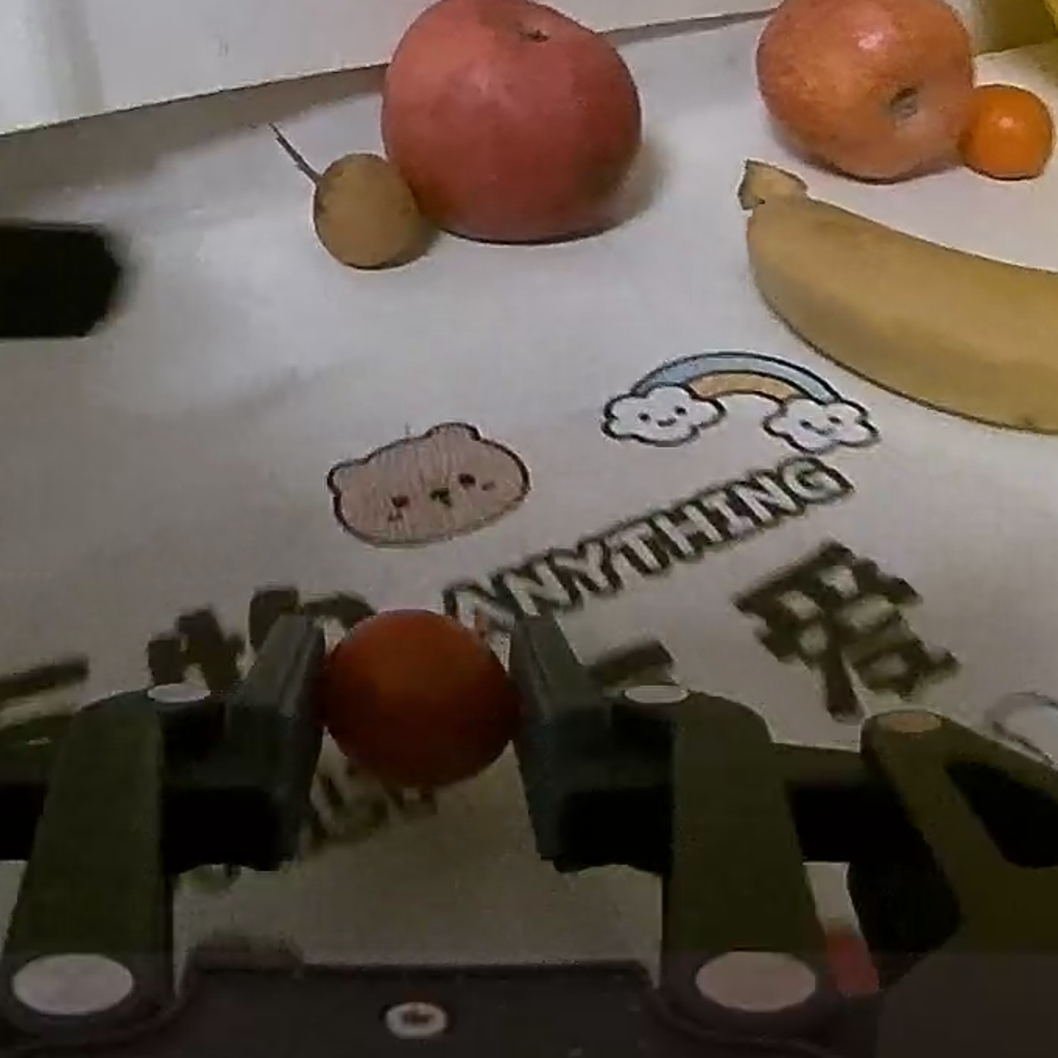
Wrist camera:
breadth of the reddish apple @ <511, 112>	2.8 inches.
